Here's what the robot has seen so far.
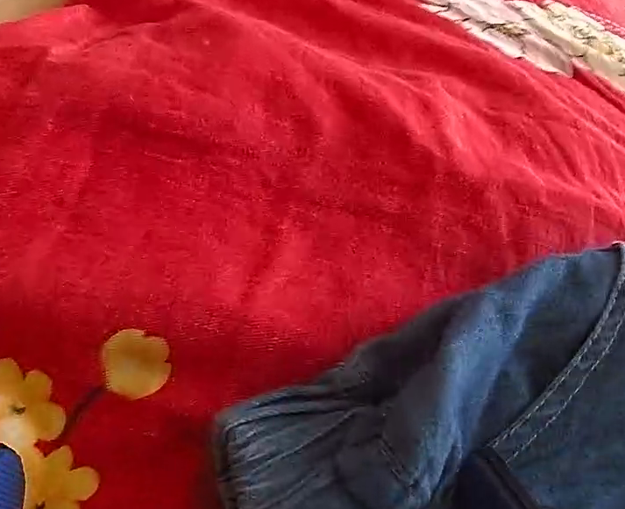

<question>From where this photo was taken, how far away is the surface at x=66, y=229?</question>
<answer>12.0 cm</answer>
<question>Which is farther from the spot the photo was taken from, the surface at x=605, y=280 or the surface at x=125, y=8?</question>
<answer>the surface at x=125, y=8</answer>
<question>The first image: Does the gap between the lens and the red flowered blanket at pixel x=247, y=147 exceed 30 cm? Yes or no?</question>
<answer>no</answer>
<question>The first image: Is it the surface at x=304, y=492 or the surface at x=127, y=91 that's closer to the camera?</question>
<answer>the surface at x=304, y=492</answer>
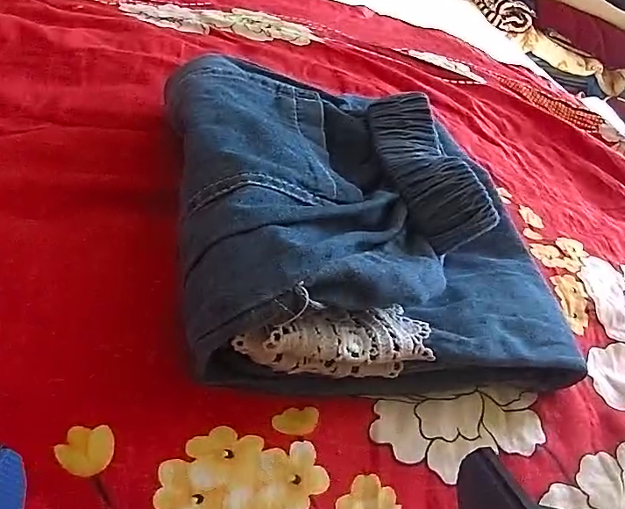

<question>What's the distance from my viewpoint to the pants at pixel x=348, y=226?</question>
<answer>19.1 cm</answer>
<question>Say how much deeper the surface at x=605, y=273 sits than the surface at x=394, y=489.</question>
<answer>14.9 cm</answer>
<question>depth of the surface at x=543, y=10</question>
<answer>161.1 cm</answer>
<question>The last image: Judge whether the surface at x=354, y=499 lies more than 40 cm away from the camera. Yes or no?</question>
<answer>no</answer>
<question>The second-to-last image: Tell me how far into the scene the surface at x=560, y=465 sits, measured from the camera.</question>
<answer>10.2 cm</answer>
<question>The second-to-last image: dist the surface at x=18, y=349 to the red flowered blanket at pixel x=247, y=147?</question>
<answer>7.7 cm</answer>
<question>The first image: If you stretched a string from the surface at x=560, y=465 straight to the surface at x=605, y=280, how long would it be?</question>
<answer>5.2 cm</answer>
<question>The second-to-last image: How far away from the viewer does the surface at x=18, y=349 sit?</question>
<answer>11.1 cm</answer>
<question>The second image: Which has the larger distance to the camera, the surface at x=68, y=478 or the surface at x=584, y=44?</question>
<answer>the surface at x=584, y=44</answer>
